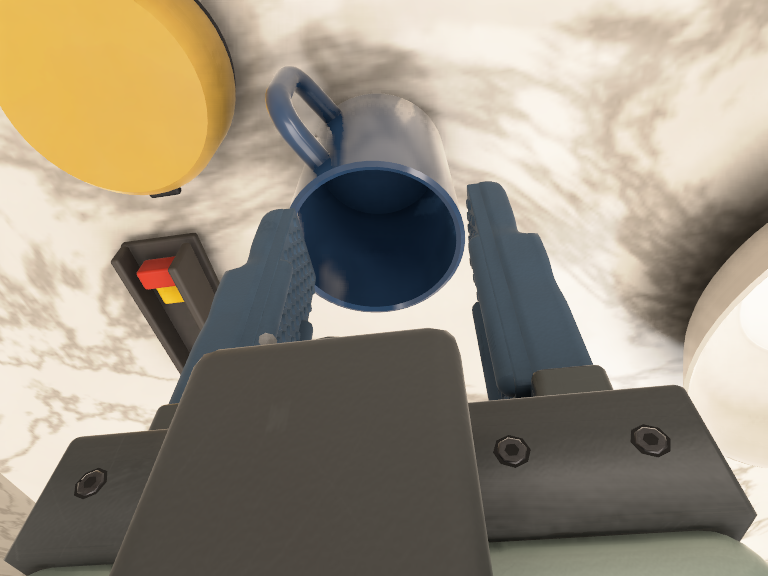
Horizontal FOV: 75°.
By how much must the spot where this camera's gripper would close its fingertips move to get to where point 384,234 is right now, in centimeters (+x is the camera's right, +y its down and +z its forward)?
(0.0, -1.6, 14.8)

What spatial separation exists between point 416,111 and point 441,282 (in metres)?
0.098

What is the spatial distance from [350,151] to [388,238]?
0.092 m

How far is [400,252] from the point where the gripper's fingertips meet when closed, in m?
0.130

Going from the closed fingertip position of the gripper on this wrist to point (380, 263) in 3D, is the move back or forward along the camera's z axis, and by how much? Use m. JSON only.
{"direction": "forward", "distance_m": 0.126}

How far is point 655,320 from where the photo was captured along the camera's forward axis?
38.9cm

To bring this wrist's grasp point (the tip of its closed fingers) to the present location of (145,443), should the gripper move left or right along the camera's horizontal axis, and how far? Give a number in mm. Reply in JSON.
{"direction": "left", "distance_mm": 38}

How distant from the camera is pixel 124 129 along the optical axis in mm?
238

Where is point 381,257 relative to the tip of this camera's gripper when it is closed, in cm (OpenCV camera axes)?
(-0.2, -0.1, 13.0)

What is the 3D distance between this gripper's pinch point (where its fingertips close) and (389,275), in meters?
0.117

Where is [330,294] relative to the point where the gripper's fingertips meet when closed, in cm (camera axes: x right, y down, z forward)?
(-2.8, 2.0, 9.4)

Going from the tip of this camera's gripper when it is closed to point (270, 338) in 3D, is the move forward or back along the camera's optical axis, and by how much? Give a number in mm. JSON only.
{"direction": "back", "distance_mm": 96}

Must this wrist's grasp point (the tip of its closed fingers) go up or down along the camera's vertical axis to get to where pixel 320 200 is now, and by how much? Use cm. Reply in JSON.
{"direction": "up", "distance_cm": 3.5}

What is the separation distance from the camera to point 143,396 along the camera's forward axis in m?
0.452

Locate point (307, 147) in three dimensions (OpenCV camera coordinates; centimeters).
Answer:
(-3.3, -6.0, 21.4)

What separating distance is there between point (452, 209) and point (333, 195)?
0.118m

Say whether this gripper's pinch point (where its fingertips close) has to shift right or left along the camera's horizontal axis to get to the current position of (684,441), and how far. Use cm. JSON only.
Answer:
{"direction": "right", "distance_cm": 3.8}

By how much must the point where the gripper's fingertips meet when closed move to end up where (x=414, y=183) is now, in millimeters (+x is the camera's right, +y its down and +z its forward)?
(18, -48, 152)

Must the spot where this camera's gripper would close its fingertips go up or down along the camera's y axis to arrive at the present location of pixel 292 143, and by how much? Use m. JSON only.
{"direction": "up", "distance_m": 0.045}

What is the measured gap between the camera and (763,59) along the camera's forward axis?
26.8cm
